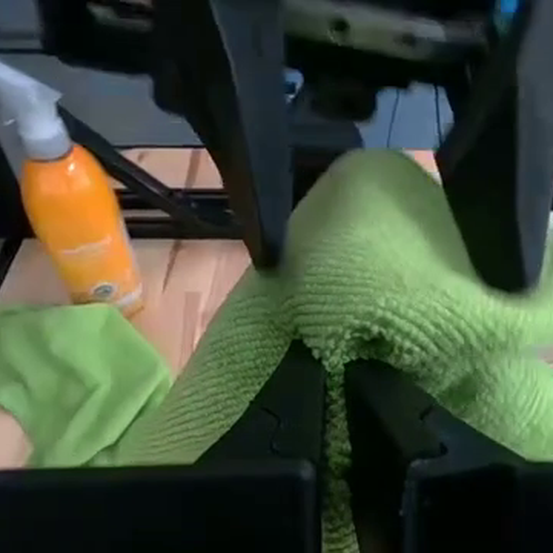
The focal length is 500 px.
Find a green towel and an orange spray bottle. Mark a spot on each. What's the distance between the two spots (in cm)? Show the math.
Green towel: at (374, 292), depth ≈ 9.5 cm
Orange spray bottle: at (66, 191), depth ≈ 41.7 cm
Offset in the image plane ≈ 21.6 cm
Depth offset = 41.7 - 9.5 = 32.2 cm
Total distance = √(offset in the image plane² + depth offset²) = √(21.6² + 32.2²) = 38.8 cm
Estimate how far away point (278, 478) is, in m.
0.04
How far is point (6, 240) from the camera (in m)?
0.61
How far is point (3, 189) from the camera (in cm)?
56.3
